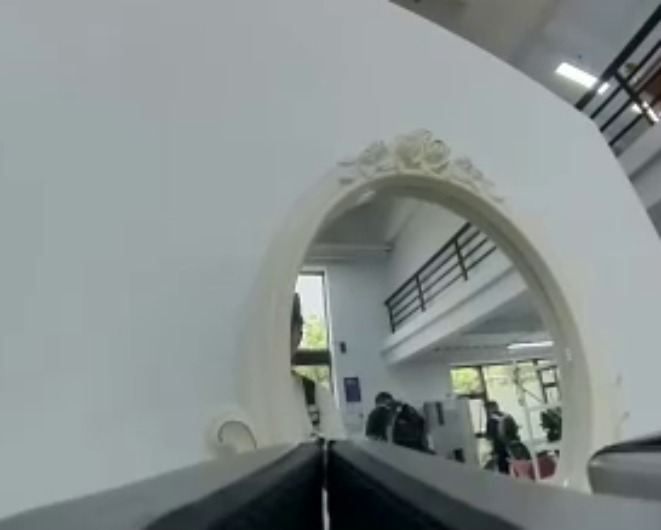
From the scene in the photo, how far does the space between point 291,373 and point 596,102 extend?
3861mm

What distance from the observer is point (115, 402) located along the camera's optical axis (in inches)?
13.98

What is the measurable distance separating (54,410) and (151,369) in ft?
0.399

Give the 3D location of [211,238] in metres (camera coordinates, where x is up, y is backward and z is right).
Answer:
(0.036, -0.479, -0.160)

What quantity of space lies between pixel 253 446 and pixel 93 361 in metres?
0.209

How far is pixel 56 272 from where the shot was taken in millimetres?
401

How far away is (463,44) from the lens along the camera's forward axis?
1043mm

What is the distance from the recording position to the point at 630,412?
514mm

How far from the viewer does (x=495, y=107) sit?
87.3 centimetres

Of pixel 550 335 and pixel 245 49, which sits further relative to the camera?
pixel 245 49

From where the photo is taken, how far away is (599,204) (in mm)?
812

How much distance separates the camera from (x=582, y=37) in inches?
146.86

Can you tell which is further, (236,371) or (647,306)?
(647,306)

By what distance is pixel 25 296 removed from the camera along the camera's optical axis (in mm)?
376

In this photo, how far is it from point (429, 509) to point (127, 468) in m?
0.387

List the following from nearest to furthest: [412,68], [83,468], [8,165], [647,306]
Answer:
[83,468], [8,165], [647,306], [412,68]

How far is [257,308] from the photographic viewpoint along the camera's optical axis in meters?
0.413

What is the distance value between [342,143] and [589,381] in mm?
564

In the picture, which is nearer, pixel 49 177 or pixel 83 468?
pixel 83 468

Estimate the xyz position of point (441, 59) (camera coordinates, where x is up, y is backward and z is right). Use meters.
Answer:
(0.579, -0.927, 0.316)

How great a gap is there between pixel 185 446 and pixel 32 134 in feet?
1.797

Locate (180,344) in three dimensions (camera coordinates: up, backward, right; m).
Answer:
(-0.094, -0.404, -0.175)

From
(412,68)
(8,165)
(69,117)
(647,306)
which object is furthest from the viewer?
(412,68)
